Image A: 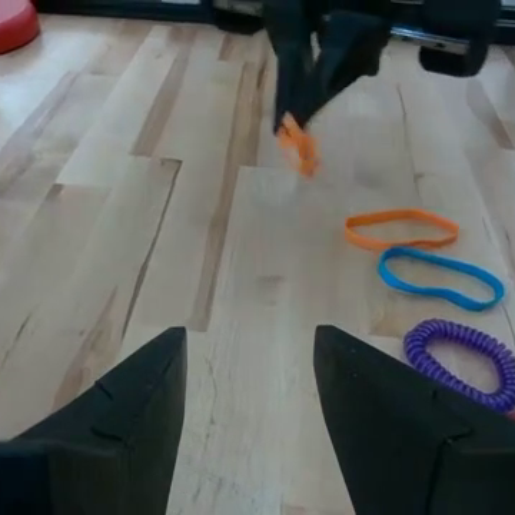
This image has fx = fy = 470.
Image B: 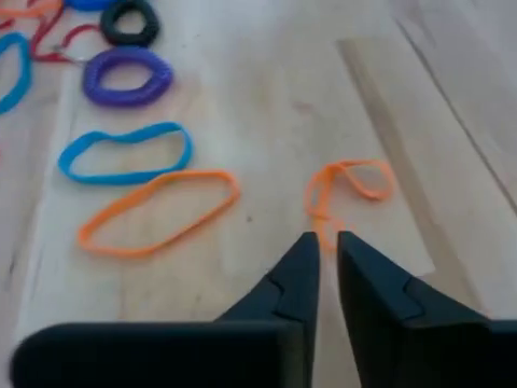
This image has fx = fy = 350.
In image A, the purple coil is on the right.
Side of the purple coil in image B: left.
